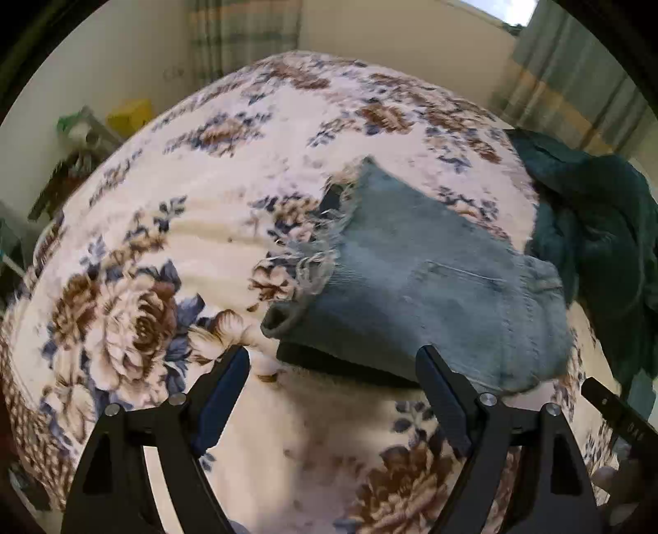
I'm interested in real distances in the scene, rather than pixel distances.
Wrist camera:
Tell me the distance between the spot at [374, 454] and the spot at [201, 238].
roughly 38.0 centimeters
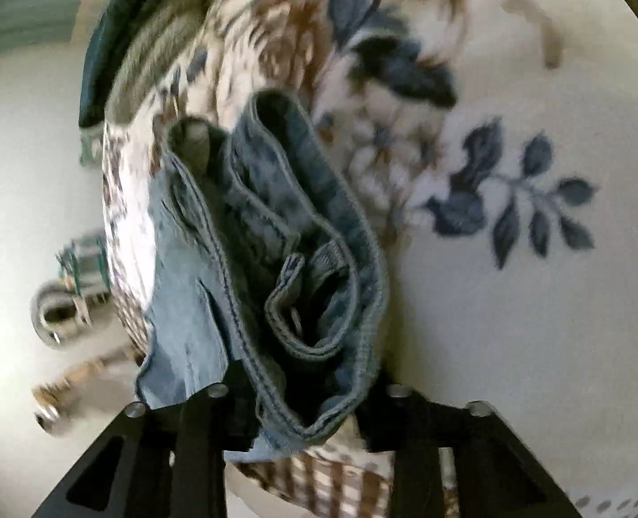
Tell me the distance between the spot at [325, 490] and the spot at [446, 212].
roughly 22.2 centimeters
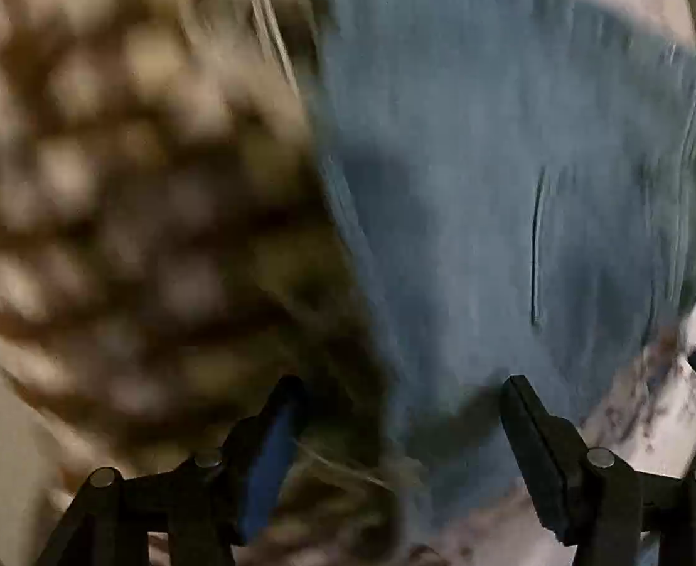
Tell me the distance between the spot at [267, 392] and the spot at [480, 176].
roughly 10.1 centimeters
